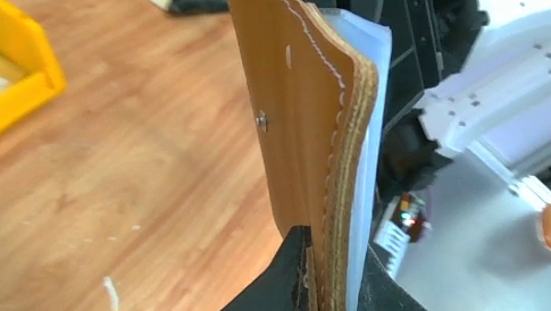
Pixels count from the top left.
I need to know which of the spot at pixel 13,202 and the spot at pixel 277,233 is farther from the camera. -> spot at pixel 277,233
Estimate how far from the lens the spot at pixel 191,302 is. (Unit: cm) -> 49.7
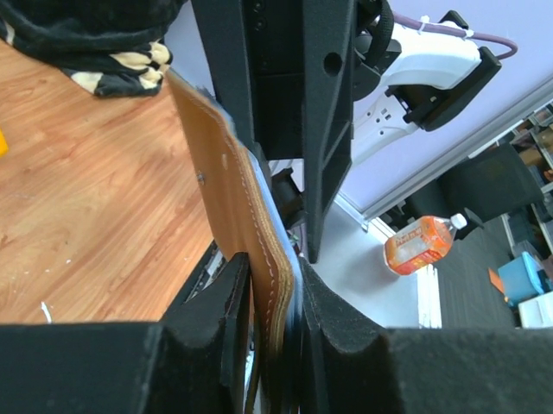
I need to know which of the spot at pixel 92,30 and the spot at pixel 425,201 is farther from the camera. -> spot at pixel 425,201
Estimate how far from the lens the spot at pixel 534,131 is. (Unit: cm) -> 544.8
